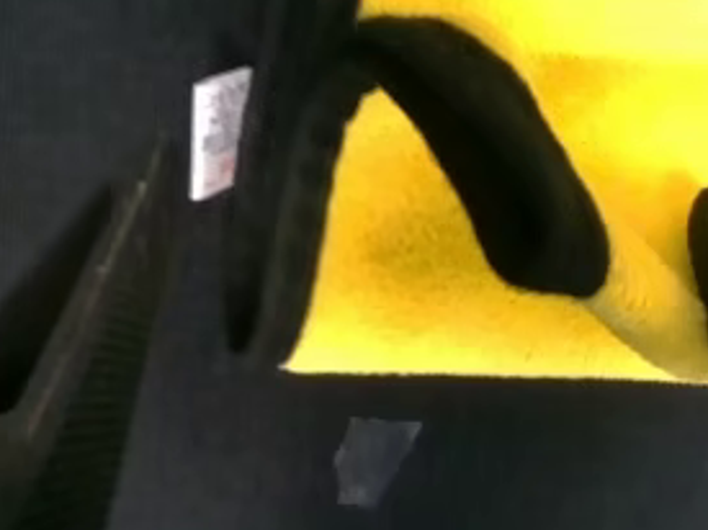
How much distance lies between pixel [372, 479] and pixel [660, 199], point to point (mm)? 105 mm
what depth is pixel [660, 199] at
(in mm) 141 mm
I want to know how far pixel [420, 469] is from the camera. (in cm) 21 cm
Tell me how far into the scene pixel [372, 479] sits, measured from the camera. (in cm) 21 cm
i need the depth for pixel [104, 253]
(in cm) 11 cm
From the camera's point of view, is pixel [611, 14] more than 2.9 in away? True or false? true
